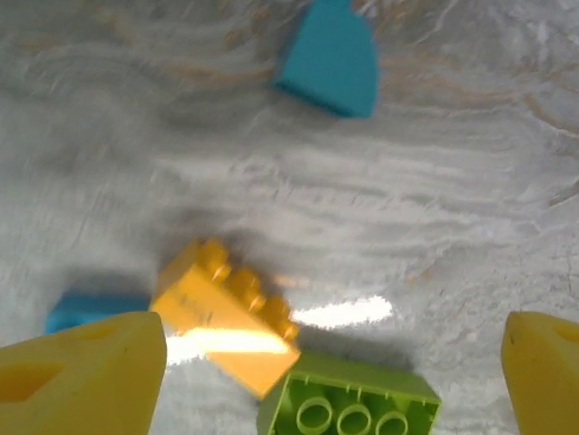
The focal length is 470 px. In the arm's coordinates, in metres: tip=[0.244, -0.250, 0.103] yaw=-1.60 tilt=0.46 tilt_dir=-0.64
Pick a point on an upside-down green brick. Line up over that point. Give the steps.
Upside-down green brick: pixel (351, 405)
Spot straight below the gripper: (270, 239)
Error right in the picture ≈ 0.026 m
Error up in the picture ≈ -0.060 m
Picture right, in the arm's axes = (cos(yaw), sin(yaw)) = (cos(-1.60), sin(-1.60)) = (-0.029, -1.000)
Picture up, in the arm's axes = (-sin(yaw), cos(yaw)) = (1.000, -0.029)
Move = error right · picture right + error up · picture up = 0.026 · (-0.029, -1.000) + (-0.060) · (1.000, -0.029) = (-0.061, -0.024) m
Goal = tip + move = (0.244, -0.250) + (-0.061, -0.024) = (0.183, -0.274) m
Distance to move = √((-0.061)² + (-0.024)²) = 0.066 m
Lined up already (within 0.02 m)? 0.066 ≥ 0.02, so no
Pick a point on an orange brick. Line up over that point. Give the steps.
Orange brick: pixel (224, 311)
Spot straight below the gripper: (270, 239)
Error right in the picture ≈ -0.019 m
Error up in the picture ≈ -0.015 m
Picture right, in the arm's axes = (cos(yaw), sin(yaw)) = (cos(-1.60), sin(-1.60)) = (-0.029, -1.000)
Picture up, in the arm's axes = (-sin(yaw), cos(yaw)) = (1.000, -0.029)
Move = error right · picture right + error up · picture up = -0.019 · (-0.029, -1.000) + (-0.015) · (1.000, -0.029) = (-0.014, 0.019) m
Goal = tip + move = (0.244, -0.250) + (-0.014, 0.019) = (0.230, -0.231) m
Distance to move = √((-0.014)² + 0.019²) = 0.024 m
Lined up already (within 0.02 m)? 0.024 ≥ 0.02, so no
